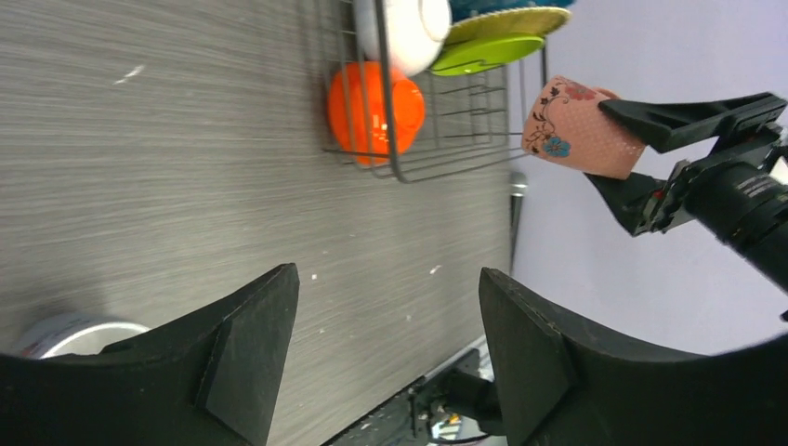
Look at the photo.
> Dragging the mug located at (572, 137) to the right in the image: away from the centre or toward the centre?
away from the centre
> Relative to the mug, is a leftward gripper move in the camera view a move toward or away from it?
away from
